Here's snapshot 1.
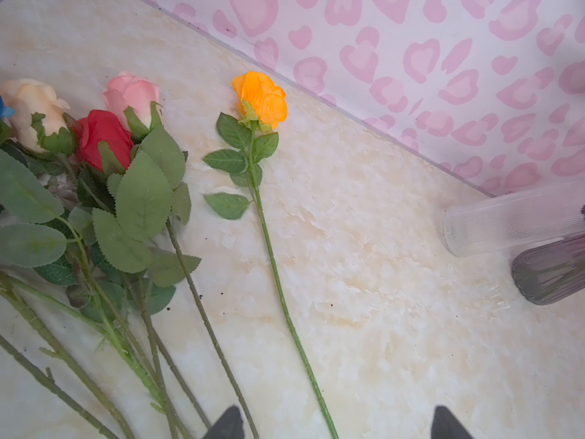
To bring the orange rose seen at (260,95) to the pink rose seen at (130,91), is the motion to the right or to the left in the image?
left
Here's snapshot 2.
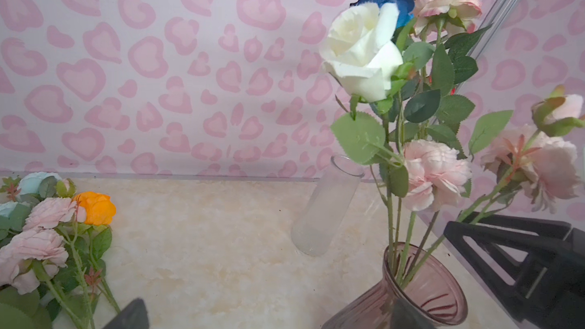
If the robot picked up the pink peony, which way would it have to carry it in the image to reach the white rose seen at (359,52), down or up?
up
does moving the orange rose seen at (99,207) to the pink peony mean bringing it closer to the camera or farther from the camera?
closer
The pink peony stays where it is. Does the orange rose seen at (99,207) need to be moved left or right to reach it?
right
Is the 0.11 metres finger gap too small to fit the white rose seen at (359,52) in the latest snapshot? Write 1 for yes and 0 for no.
0
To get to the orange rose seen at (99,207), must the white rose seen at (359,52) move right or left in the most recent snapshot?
left
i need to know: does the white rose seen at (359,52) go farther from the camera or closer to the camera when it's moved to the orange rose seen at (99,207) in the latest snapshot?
farther
